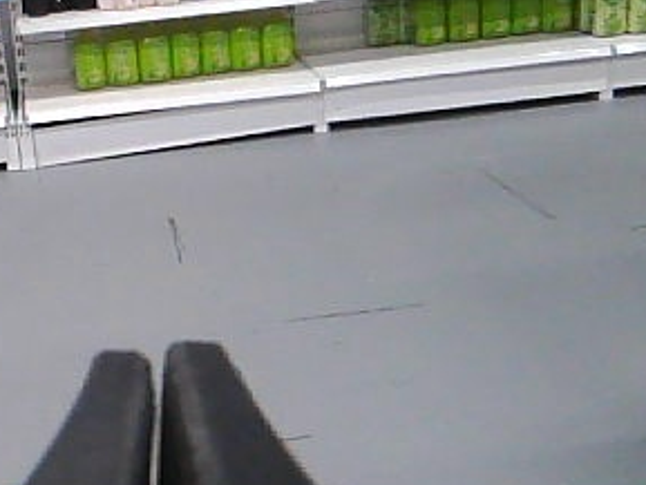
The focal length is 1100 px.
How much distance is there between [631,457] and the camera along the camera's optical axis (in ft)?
5.995

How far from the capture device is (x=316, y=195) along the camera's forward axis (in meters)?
2.891

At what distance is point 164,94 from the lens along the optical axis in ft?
10.828

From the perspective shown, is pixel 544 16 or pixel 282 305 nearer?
pixel 282 305

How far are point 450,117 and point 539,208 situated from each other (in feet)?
2.564

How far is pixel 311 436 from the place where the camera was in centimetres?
186.9

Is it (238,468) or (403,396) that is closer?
(238,468)

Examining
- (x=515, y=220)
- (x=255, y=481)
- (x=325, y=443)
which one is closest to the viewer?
(x=255, y=481)

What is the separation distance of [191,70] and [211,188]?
0.601 metres

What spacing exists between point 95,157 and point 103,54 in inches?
13.23

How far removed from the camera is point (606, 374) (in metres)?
2.054

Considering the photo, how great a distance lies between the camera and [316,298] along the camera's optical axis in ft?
7.694

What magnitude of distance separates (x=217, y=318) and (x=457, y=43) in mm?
1734

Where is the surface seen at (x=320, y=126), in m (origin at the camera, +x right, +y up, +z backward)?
(-0.005, 0.352, -3.388)

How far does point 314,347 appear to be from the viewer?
2.148 m

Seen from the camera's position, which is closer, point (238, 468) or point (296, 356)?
point (238, 468)

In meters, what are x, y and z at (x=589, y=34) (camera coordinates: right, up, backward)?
(0.836, 0.666, -3.651)

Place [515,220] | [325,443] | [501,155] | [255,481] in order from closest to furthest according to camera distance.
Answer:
[255,481] < [325,443] < [515,220] < [501,155]

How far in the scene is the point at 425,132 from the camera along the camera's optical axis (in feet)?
10.946

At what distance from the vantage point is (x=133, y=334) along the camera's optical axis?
220.9 cm

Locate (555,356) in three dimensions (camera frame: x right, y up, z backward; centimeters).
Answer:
(41.0, -20.1, -210.7)

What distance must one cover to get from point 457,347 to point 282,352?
1.054 ft

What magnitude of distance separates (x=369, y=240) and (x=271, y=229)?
24.3 cm
